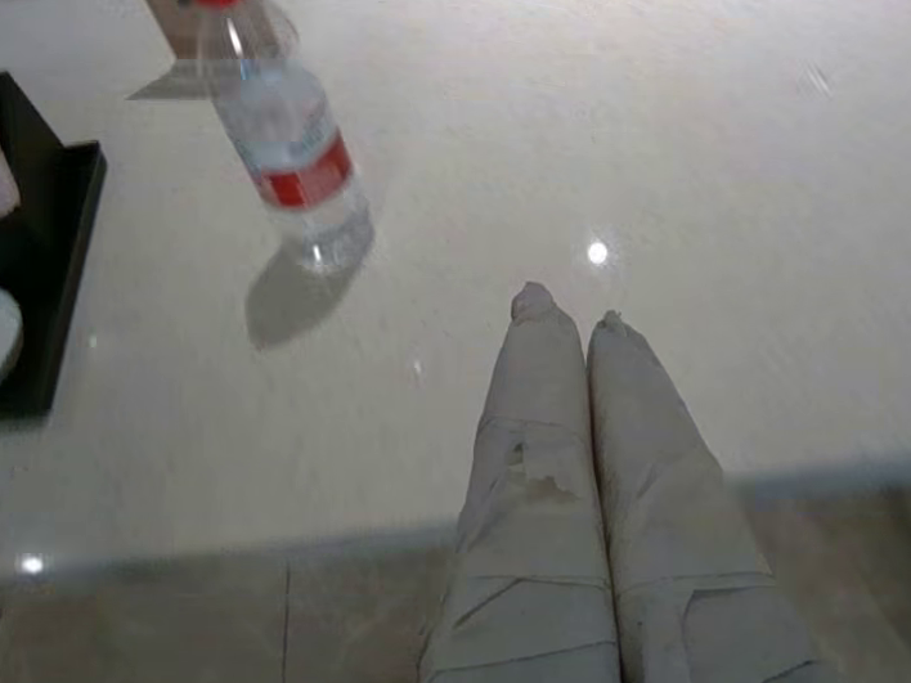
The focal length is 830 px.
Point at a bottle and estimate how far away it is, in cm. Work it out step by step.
Pixel: (265, 88)
Opposite edges: (227, 129), (319, 84)
Apparent size = √((319 − 227)² + (129 − 84)²) = 102 px
True size ≈ 5.7 cm
Depth = focal length × true size ÷ apparent size = 830 × 5.7 ÷ 102 = 46.4 cm
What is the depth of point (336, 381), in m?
0.506
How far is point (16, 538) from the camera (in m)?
0.475
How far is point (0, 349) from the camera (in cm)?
52.5
